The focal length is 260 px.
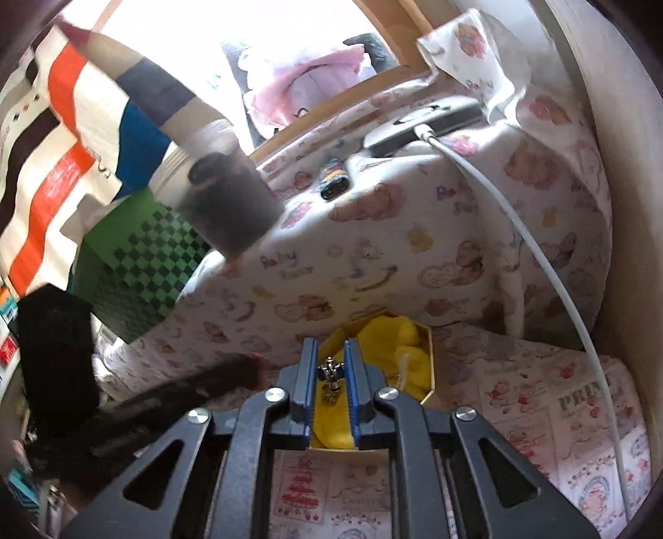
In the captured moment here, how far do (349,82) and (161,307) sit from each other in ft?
1.19

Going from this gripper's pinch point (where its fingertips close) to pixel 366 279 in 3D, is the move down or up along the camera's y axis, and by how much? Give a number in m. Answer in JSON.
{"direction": "up", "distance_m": 0.037}

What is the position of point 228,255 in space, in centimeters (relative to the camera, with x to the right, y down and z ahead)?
(-9.1, -2.2, 21.5)

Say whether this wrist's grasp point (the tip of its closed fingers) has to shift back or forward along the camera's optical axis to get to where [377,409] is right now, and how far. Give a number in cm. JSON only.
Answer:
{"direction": "back", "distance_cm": 5.2}

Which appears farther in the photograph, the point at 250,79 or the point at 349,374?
the point at 250,79

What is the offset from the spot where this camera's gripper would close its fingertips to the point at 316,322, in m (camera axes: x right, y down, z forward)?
(-0.014, 0.002, 0.101)

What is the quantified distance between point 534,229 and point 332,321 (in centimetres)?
18.7

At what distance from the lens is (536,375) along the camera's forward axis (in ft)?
0.45

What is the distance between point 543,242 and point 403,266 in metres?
0.12

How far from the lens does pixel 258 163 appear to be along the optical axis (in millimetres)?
282

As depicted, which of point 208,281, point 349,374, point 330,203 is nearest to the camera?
point 349,374

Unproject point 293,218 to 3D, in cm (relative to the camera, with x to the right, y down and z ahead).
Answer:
(-2.7, -4.6, 18.6)

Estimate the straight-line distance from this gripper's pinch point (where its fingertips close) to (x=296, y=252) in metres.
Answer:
0.08

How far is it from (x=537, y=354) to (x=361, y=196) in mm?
188

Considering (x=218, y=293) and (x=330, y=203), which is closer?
(x=330, y=203)

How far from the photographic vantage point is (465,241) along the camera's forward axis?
15.6 cm

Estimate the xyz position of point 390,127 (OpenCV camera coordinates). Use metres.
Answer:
(0.047, -0.118, 0.169)

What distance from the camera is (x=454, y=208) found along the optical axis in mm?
143

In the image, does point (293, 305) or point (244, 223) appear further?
point (293, 305)

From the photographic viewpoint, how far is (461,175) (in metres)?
0.13

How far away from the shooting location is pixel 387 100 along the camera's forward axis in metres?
0.19

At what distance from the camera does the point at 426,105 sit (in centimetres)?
16.8

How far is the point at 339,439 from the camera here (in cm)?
14.6

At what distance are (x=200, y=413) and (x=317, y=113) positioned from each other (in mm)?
302

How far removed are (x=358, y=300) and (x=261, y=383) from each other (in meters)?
0.18

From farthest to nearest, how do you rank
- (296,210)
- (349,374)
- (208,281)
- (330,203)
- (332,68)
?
(332,68) > (208,281) > (296,210) > (330,203) > (349,374)

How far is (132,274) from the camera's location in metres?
0.21
